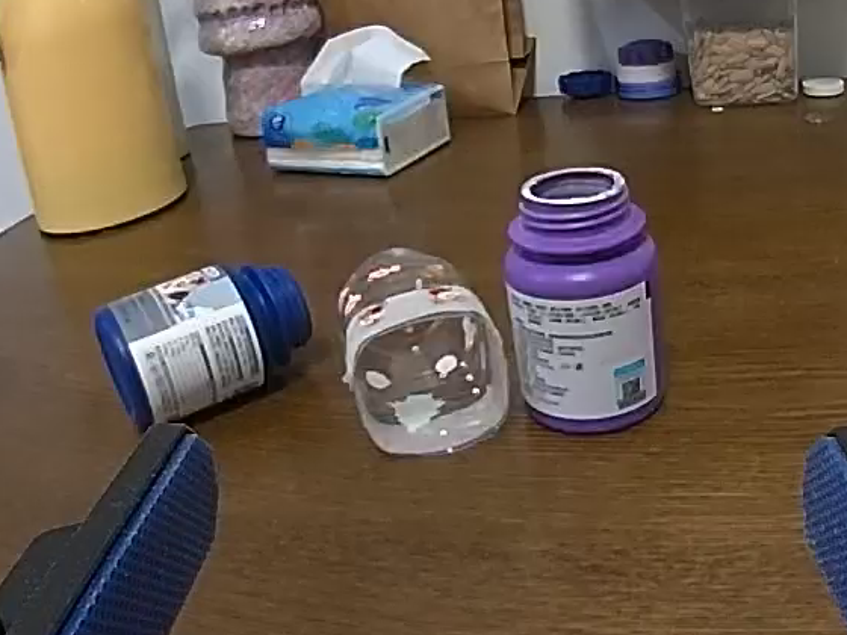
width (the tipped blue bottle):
65 mm
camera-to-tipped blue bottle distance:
401 mm
